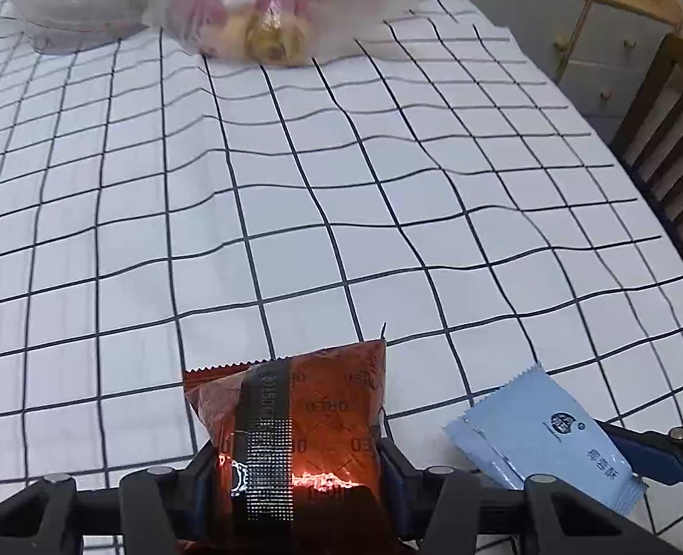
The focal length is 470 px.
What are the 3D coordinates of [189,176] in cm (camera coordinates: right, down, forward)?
(-9.8, -6.8, 29.3)

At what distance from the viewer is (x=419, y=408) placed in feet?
0.74

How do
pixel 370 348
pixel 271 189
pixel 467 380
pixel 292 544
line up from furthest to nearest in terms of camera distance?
pixel 271 189, pixel 467 380, pixel 370 348, pixel 292 544

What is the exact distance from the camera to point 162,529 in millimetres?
67

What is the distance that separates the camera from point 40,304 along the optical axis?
0.776 feet

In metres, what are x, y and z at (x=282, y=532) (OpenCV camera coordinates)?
(-0.014, 0.063, 0.103)

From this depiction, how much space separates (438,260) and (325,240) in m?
0.07

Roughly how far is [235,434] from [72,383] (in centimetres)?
15.1

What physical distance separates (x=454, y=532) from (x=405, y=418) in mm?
156

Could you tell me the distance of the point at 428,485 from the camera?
97 millimetres

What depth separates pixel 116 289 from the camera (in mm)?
246

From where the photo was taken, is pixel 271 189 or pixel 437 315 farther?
pixel 271 189

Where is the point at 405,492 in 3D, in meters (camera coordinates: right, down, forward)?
(0.015, 0.048, 0.098)

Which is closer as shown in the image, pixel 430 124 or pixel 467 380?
pixel 467 380

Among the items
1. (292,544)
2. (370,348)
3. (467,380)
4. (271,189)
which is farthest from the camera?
(271,189)

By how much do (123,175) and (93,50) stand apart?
21.3 centimetres

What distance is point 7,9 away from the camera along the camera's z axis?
43.1 cm

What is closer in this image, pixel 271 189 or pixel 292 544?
pixel 292 544

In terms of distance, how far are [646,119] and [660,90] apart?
8.1 cm

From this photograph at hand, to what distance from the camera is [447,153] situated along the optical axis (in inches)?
13.03

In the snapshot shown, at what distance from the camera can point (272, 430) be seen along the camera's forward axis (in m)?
0.12

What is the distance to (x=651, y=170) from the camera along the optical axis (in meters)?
0.84

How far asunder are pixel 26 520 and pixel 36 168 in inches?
12.36
